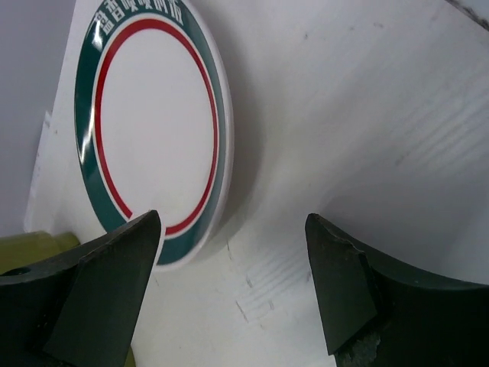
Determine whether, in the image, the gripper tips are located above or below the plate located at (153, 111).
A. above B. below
B.
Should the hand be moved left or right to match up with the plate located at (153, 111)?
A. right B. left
B.
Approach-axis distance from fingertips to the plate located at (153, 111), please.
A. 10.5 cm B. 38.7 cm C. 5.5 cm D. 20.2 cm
A.
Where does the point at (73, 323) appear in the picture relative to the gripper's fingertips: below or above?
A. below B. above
A.
